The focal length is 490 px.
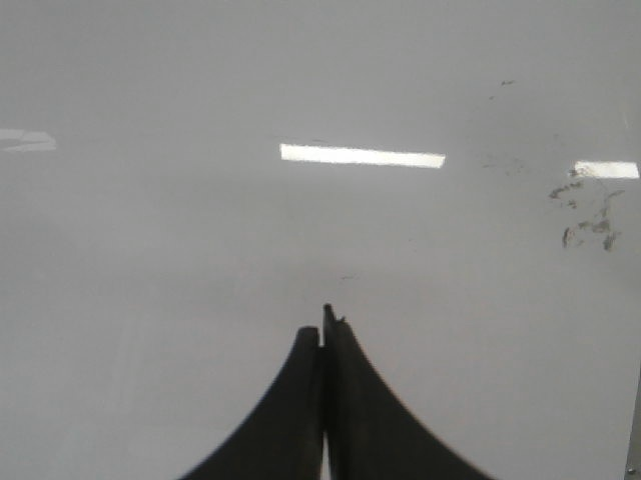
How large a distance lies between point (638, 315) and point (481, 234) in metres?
0.129

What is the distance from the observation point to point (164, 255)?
0.359 metres

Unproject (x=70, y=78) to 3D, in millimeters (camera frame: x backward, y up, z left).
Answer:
(-348, 105, 173)

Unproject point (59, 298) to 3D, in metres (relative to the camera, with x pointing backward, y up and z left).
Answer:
(-0.362, -0.051, 0.188)

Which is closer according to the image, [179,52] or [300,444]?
[300,444]

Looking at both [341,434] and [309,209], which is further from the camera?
[309,209]

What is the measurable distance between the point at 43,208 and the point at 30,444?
0.593 feet

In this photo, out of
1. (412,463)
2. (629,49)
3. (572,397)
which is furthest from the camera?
(572,397)

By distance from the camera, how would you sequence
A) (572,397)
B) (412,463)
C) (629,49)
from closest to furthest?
1. (412,463)
2. (629,49)
3. (572,397)

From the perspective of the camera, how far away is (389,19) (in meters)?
0.339

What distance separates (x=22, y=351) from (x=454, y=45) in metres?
0.380

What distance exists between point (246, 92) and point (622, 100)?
26.0 cm

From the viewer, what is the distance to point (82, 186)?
355mm

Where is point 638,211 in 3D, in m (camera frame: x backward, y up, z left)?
(-0.352, 0.012, -0.227)

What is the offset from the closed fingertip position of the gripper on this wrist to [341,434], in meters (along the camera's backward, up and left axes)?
(0.040, 0.000, -0.001)

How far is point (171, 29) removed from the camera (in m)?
0.342

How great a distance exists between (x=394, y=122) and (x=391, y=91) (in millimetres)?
21

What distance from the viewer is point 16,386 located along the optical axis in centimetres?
37.0

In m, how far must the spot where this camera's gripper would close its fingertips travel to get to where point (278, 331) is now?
0.254

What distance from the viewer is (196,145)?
1.153 ft

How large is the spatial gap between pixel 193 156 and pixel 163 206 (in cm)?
4.2

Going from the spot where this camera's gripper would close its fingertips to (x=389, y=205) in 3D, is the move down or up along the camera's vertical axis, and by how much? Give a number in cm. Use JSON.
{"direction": "up", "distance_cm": 4.8}

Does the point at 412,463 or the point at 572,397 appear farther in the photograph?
the point at 572,397

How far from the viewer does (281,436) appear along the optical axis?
71mm

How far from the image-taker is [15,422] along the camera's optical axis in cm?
37.4

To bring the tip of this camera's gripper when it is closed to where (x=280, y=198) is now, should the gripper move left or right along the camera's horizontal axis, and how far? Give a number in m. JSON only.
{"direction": "left", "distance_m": 0.029}

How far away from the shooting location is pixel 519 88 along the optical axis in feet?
1.125
